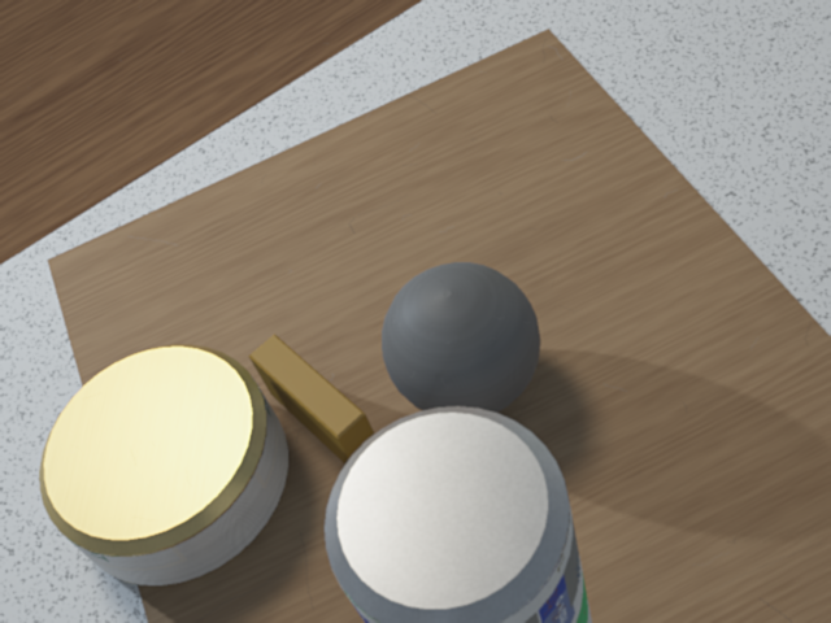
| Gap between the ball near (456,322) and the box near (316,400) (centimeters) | 1.5 cm |
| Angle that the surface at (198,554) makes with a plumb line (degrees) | 0 degrees |
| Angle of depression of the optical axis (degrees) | 52 degrees |
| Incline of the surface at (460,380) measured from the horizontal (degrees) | 63 degrees |
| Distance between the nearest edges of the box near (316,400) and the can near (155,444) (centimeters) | 0.4 cm |
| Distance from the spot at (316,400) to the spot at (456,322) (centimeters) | 6.1 cm |
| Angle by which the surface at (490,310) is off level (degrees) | 34 degrees |
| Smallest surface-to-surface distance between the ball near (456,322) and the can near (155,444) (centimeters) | 4.5 cm |
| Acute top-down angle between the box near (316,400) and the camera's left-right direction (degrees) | 47 degrees |
